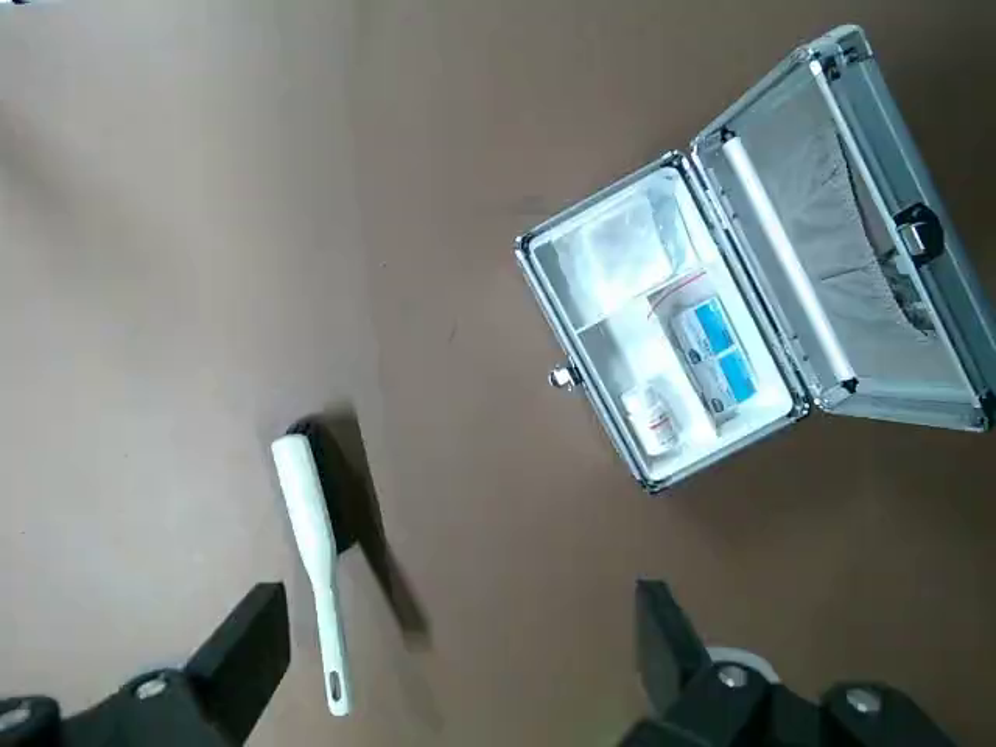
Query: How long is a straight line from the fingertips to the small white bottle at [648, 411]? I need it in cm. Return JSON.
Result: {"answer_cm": 39.5}
